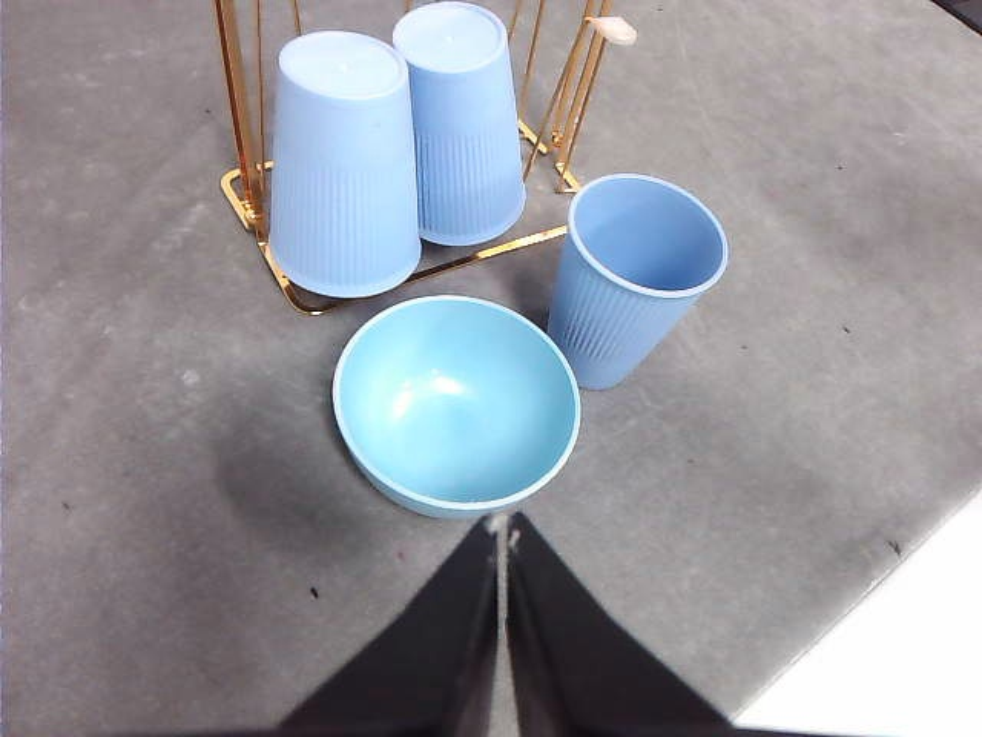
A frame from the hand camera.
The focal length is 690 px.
Turning the camera which way, left or right, would fail to move the cup toward the centre of the frame?
(a) right
(b) left
(b)

Suppose the left side of the image were blacked out. Would the cup be hidden?
(a) no
(b) yes
(a)

